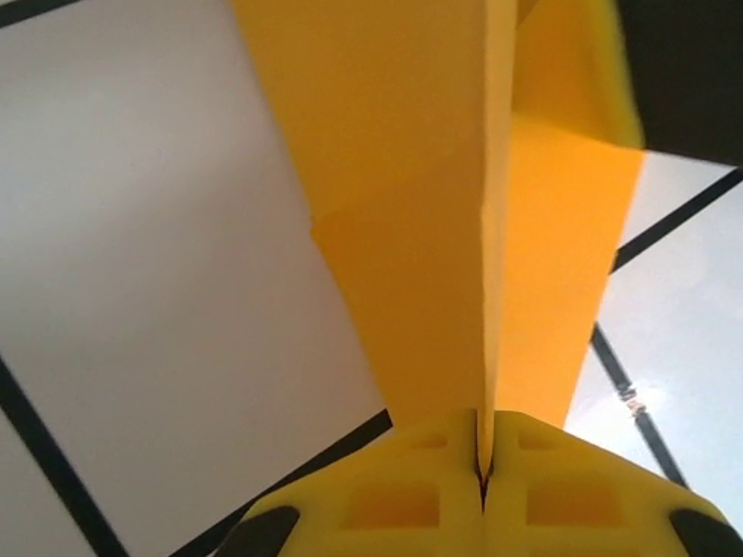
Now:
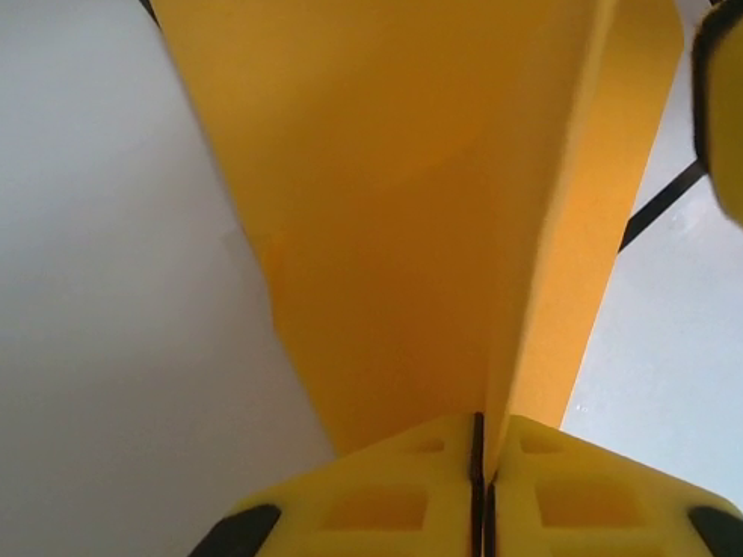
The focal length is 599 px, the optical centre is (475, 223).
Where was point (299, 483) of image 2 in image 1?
on the gripper
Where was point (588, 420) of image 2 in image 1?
[676, 335]
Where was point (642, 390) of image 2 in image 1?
[721, 320]
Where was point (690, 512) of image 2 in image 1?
on the gripper
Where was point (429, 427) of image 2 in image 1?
on the gripper
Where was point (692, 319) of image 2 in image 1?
out of view
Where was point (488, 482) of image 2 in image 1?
on the gripper
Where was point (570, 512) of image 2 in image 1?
on the gripper
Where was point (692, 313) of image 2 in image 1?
out of view
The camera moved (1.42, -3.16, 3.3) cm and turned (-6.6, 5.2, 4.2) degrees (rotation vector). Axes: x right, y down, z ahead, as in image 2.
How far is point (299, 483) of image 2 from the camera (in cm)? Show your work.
Same point in image 1: it moves with the camera, so can't triangulate
Depth by eye ~ 6.9 cm
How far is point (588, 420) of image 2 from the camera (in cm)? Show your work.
Same point in image 1: (676, 335)
Lens distortion: small
With the camera's turn undone = (676, 335) rotated by (6.6, -5.2, -4.2) degrees = (620, 250)
Parallax in y = 250 - 420 = -170 px
Pixels from centre = 250 - 223 = 27 px
Depth = (focal length * move down - pixels from centre * move ahead) / parallax = (599 * (-3.16) - 27 * 3.3) / (-170) = (-1892.84 - 89.1) / (-170) = -1981.94 / (-170) = 11.7 cm
